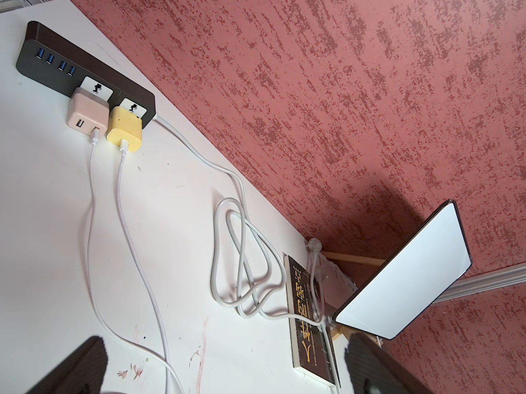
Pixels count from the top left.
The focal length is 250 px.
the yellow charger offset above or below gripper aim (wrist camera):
2.8 cm up.
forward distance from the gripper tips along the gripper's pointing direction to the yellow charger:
28.1 cm.
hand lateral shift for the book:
15.0 cm right.
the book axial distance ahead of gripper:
22.9 cm.
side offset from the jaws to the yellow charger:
13.7 cm left.
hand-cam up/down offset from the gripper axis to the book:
33.7 cm down.
